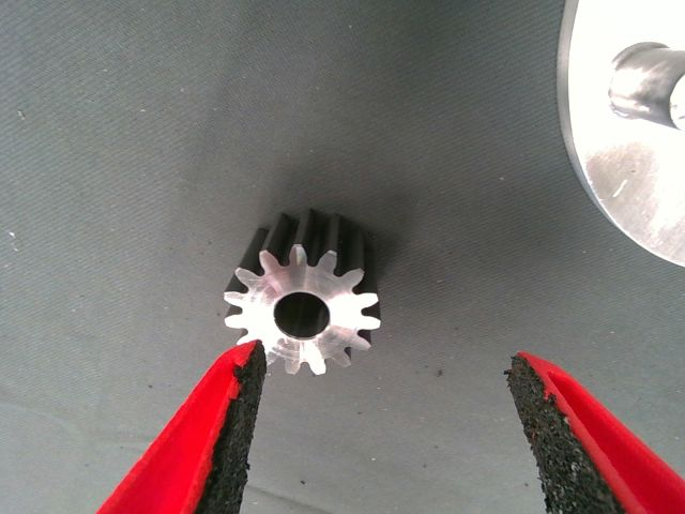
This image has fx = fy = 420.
<question>Which one's further back, the spot at pixel (448, 324) or the loose gear @ (302, 311)?</question>
<answer>spot at pixel (448, 324)</answer>
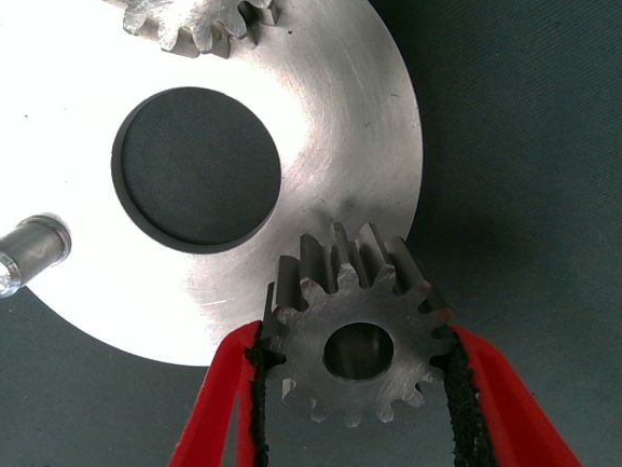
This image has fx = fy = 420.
<question>Which one's further back, the round silver carrier disc @ (328, 117) or the silver planetary gear @ (355, 378)?</question>
<answer>round silver carrier disc</answer>
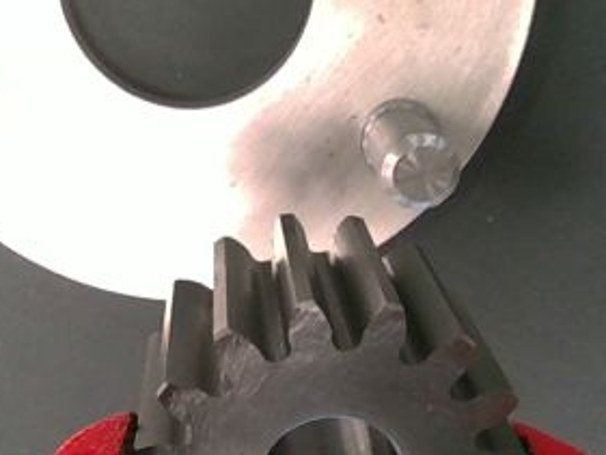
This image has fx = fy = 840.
<question>Which one's further back, the spot at pixel (460, 70) or the held gear @ (328, 445)?</question>
<answer>spot at pixel (460, 70)</answer>
